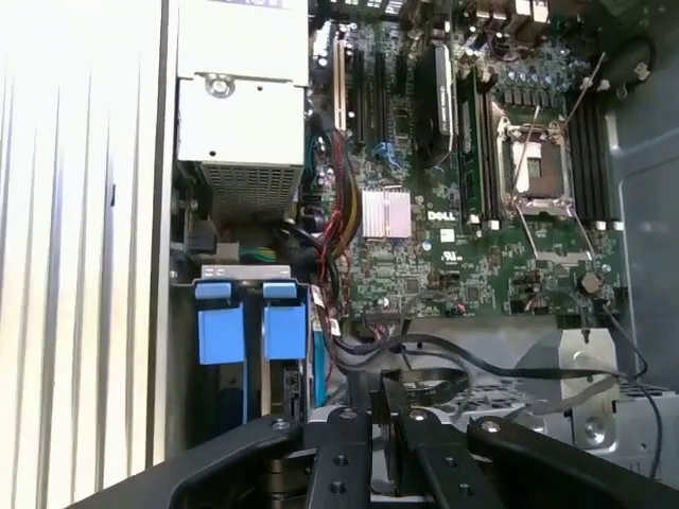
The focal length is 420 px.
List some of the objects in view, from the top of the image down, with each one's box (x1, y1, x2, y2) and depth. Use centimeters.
green motherboard: [340, 22, 624, 320]; 38.5 cm
silver heatsink: [362, 189, 412, 239]; 36.7 cm
black cable: [278, 222, 340, 302]; 27.9 cm
black cable: [629, 380, 663, 480]; 30.3 cm

